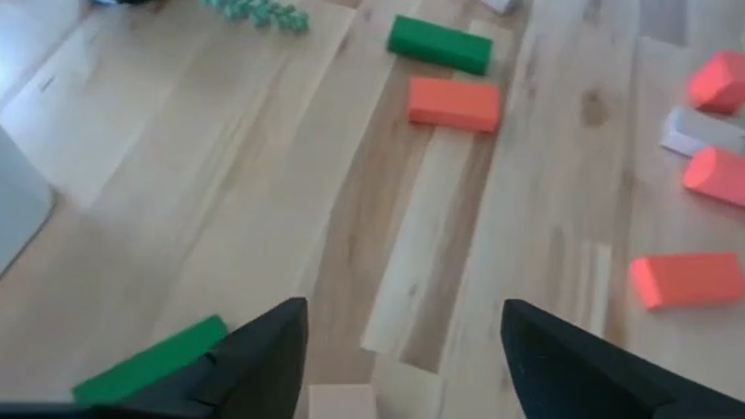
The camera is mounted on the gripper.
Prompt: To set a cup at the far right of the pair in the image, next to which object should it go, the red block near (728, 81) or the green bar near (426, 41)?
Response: The red block

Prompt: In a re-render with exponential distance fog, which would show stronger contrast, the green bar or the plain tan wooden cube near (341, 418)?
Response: The plain tan wooden cube

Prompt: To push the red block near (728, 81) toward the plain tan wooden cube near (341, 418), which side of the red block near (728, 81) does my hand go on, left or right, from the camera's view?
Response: Right

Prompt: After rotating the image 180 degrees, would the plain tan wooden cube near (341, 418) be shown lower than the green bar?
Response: No

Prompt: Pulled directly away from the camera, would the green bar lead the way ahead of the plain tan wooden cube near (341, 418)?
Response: Yes

